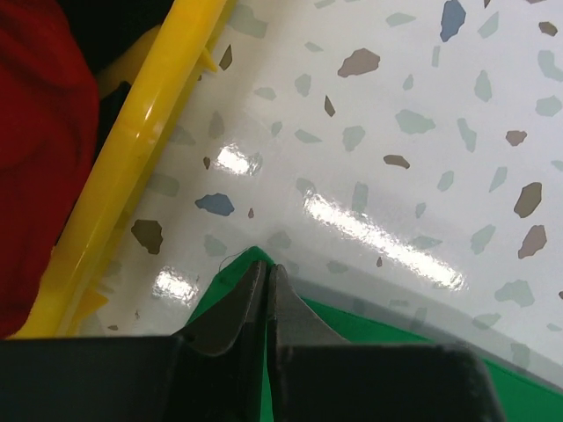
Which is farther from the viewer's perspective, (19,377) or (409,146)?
(409,146)

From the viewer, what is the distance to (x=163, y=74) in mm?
112

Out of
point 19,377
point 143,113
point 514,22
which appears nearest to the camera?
point 19,377

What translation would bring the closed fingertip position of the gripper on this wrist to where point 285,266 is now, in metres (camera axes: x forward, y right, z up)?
(0.032, 0.007, -0.003)

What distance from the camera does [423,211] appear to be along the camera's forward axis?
0.18 metres

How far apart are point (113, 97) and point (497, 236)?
0.19 meters

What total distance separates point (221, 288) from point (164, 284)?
0.097 feet

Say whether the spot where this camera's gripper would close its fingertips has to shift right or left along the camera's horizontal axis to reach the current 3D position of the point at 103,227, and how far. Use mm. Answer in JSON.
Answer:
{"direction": "left", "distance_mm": 55}

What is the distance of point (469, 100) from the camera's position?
17.7 centimetres

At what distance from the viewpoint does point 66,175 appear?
0.11 m

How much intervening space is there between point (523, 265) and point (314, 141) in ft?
0.43

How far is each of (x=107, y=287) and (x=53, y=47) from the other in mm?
122

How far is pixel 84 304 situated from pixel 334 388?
157 millimetres

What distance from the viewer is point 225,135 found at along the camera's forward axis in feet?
0.58

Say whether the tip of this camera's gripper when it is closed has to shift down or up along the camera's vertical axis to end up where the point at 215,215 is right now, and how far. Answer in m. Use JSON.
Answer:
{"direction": "up", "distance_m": 0.023}

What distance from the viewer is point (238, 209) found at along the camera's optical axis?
0.18 meters

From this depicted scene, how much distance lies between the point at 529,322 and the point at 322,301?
0.11 meters

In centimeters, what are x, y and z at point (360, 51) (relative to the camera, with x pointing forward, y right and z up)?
(17.4, 3.7, 8.3)

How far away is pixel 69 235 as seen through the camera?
0.373 ft

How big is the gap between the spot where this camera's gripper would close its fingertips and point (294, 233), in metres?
0.04

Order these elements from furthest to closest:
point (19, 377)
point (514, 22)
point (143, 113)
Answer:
point (514, 22) > point (143, 113) > point (19, 377)

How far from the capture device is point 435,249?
0.596 ft

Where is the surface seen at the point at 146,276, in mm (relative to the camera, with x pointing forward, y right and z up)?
(179, -74, -33)

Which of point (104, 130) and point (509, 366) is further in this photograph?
point (509, 366)

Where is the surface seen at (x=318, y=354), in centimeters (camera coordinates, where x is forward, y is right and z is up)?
(3.3, 0.3, -1.3)

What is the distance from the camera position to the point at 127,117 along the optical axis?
0.367ft
